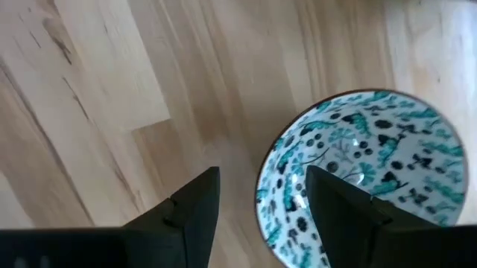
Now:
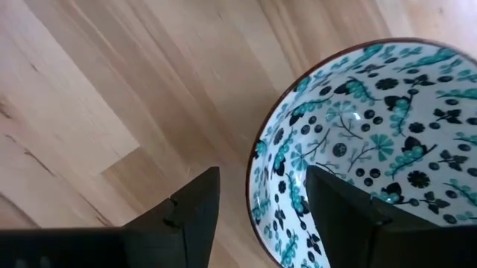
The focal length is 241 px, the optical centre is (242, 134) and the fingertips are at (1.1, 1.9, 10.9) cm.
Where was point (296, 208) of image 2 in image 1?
[285, 204]
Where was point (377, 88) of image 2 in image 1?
[375, 125]
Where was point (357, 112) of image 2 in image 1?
[354, 140]
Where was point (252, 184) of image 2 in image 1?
[265, 168]
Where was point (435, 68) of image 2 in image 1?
[421, 122]
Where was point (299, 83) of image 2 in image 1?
[322, 103]
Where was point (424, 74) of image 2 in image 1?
[412, 124]
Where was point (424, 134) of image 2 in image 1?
[401, 172]
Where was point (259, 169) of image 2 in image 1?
[272, 161]
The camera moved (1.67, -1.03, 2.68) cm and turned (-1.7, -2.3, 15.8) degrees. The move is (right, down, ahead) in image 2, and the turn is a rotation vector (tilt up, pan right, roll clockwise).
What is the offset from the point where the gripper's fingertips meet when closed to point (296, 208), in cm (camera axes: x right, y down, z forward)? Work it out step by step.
Match in image 1: (285, 204)
Lens distortion: small
Without the rotation = (285, 204) rotated by (1.7, 2.3, -15.8) degrees = (311, 181)
Parallax in y = 181 − 208 = -27 px
Pixels from centre = 181 − 134 = 47 px
Depth = (focal length × move down − pixels from centre × move ahead) / parallax = (241 × (-1.03) − 47 × 2.68) / (-27) = (-248.23 − 125.96) / (-27) = -374.19 / (-27) = 13.9 cm
Right of the camera = (x − centre x) × depth / focal length = (296 − 242) × 13.9 / 241 = 3.1 cm
Down from the camera = (y − centre y) × depth / focal length = (208 − 134) × 13.9 / 241 = 4.3 cm
Offset = (right, down, depth) − fingertips = (3.1, 4.3, 13.9) − (1.1, 1.9, 10.9) = (2.0, 2.4, 3.0) cm
Is that point where the fingertips would close? no
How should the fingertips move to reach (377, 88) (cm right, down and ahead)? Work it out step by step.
Match in image 1: (375, 125)
Lens distortion: small
Without the rotation = (375, 125) rotated by (1.7, 2.3, -15.8) degrees = (380, 79)
Parallax in y = 79 − 88 = -9 px, too small to triangulate
Estimated depth ≈ 12.8 cm
Right of the camera = (x − centre x) × depth / focal length = (377 − 242) × 12.8 / 241 = 7.2 cm
Down from the camera = (y − centre y) × depth / focal length = (88 − 134) × 12.8 / 241 = -2.4 cm
Offset = (right, down, depth) − fingertips = (7.2, -2.4, 12.8) − (1.1, 1.9, 10.9) = (6.1, -4.3, 1.9) cm
Is that point where the fingertips would close? no
